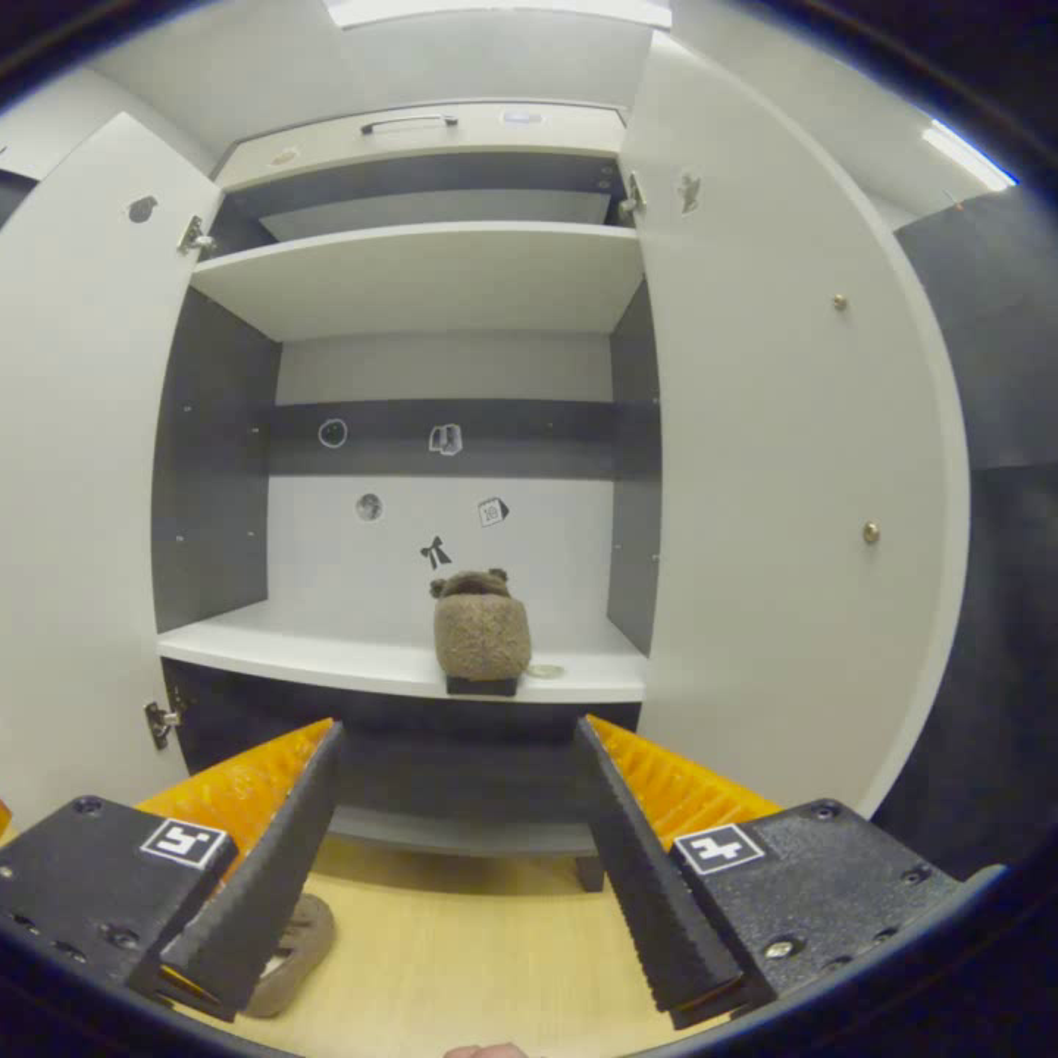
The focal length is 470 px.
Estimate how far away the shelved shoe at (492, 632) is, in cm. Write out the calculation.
True size ≈ 6.9 cm
Edge pixels: (433, 636), (529, 630)
Apparent size = √((529 − 433)² + (636 − 630)²) = 96 px
Depth = focal length × true size ÷ apparent size = 470 × 6.9 ÷ 96 = 33.8 cm
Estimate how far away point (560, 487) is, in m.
0.60
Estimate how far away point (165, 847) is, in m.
0.06
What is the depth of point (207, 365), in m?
0.46
